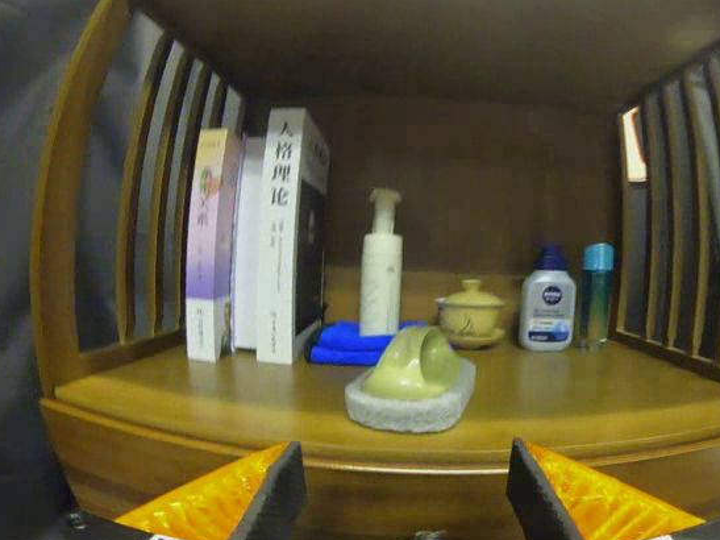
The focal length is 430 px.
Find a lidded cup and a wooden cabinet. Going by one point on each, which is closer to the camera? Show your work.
Lidded cup: pixel (473, 311), depth ≈ 46.1 cm
Wooden cabinet: pixel (420, 183), depth ≈ 55.1 cm
Comparison: 46.1 < 55.1
Closer: lidded cup
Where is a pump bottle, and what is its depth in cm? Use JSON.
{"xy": [382, 266], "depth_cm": 44.9}
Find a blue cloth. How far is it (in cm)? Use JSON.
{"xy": [346, 341], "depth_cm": 39.1}
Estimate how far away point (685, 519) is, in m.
0.079
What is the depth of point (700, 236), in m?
0.353
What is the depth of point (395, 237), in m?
0.455
